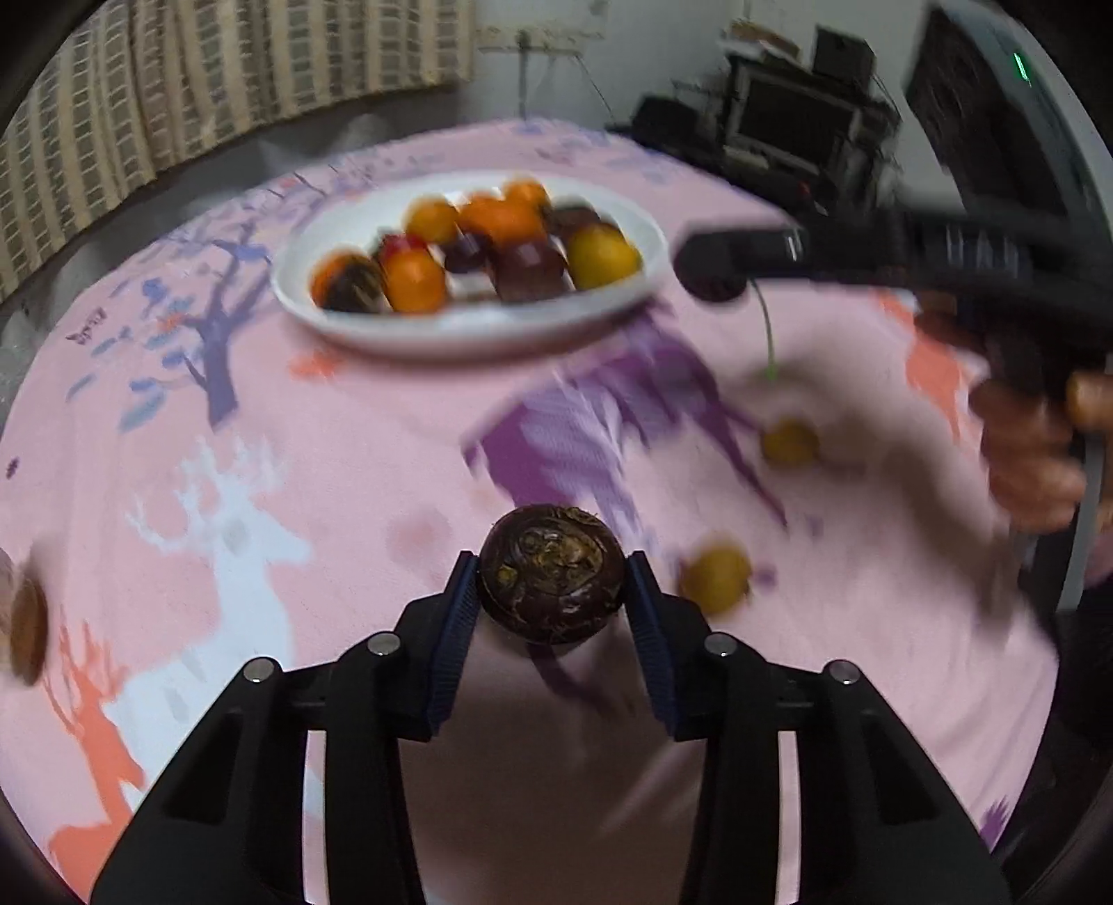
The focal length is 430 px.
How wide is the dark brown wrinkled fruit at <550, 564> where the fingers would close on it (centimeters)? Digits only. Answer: 3.8
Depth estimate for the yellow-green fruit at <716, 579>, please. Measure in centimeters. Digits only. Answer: 12.4
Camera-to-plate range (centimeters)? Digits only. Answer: 16.9
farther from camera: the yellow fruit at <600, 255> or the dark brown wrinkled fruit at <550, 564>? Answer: yellow fruit
